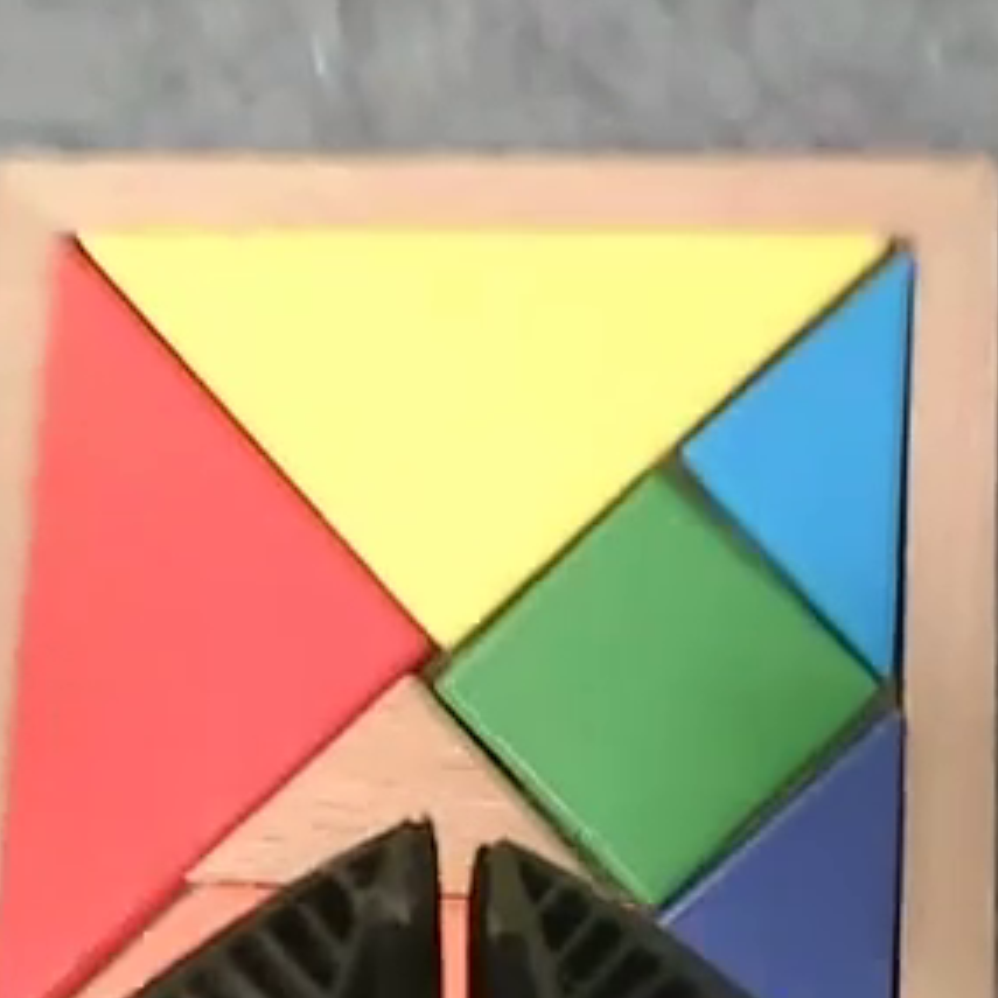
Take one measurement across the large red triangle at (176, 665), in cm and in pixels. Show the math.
Actual size ≈ 4.7 cm
Edge pixels: (20, 651), (389, 685)
Apparent size = sqrt((389 - 20)^2 + (685 - 651)^2) = 371 px
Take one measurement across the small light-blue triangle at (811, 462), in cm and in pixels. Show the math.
Actual size ≈ 2.5 cm
Edge pixels: (684, 458), (904, 465)
Apparent size = sqrt((904 - 684)^2 + (465 - 458)^2) = 220 px
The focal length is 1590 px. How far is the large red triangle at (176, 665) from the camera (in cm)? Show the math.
Distance = focal length * actual size / apparent size = 1590 * 4.7 / 371 = 20.1 cm
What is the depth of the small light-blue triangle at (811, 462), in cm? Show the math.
Distance = focal length * actual size / apparent size = 1590 * 2.5 / 220 = 18.1 cm
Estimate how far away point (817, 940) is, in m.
0.179
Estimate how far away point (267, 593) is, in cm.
19.2
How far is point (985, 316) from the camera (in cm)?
18.1
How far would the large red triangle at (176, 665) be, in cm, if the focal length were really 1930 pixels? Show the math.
Distance = focal length * actual size / apparent size = 1930 * 4.7 / 371 = 24.5 cm
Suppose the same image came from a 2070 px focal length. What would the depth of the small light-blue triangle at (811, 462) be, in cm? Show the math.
Distance = focal length * actual size / apparent size = 2070 * 2.5 / 220 = 23.5 cm
